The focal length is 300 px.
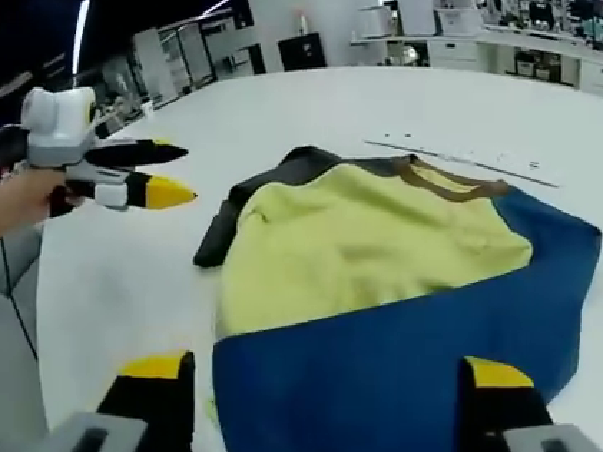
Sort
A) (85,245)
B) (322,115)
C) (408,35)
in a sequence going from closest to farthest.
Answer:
1. (85,245)
2. (322,115)
3. (408,35)

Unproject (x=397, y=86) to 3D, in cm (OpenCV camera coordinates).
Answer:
(24.9, -36.7, 70.6)

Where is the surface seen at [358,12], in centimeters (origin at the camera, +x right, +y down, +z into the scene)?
(46.0, -182.1, 206.9)

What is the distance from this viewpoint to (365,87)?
75.1 cm

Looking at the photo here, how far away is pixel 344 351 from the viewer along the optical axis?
155mm

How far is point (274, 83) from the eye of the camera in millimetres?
1114

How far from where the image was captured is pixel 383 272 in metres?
0.20

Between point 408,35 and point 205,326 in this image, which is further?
point 408,35

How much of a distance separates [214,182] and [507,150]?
45.4 cm

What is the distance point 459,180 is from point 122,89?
6349 mm

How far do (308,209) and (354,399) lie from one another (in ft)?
0.73

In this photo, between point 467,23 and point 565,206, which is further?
point 467,23

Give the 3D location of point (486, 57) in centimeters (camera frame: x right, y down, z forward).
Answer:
(140.6, -130.0, 174.5)

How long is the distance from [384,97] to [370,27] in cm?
203.1

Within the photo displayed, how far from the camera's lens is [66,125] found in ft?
0.67

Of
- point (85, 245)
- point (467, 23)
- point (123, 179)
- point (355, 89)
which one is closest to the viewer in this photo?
point (123, 179)

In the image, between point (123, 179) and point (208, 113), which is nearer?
point (123, 179)

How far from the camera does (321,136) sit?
1.707ft

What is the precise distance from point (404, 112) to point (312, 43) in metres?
2.23

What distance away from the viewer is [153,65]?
4.97 m

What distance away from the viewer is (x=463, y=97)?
1.818 ft

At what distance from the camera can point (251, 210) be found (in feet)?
1.02

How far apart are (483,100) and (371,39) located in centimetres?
208.3
